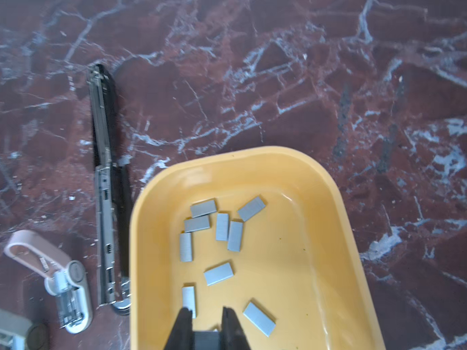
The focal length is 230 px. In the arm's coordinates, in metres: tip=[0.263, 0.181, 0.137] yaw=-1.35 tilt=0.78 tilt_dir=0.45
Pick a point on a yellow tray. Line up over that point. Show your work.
Yellow tray: at (296, 265)
Where the gripper would land: (232, 284)
Offset right in the picture ≈ 0.062 m
Offset up in the picture ≈ 0.016 m
Picture right, in the arm's axes = (cos(yaw), sin(yaw)) = (cos(-1.35), sin(-1.35)) = (0.219, -0.976)
Picture up, in the arm's axes = (-sin(yaw), cos(yaw)) = (0.976, 0.219)
Move = offset right × picture right + offset up × picture up = 0.062 × (0.219, -0.976) + 0.016 × (0.976, 0.219) = (0.029, -0.057) m
New position = tip + move = (0.263, 0.181) + (0.029, -0.057) = (0.292, 0.124) m
Length of the move = √(0.029² + (-0.057)²) = 0.064 m
Already lined up (within 0.02 m)? 0.064 ≥ 0.02, so no
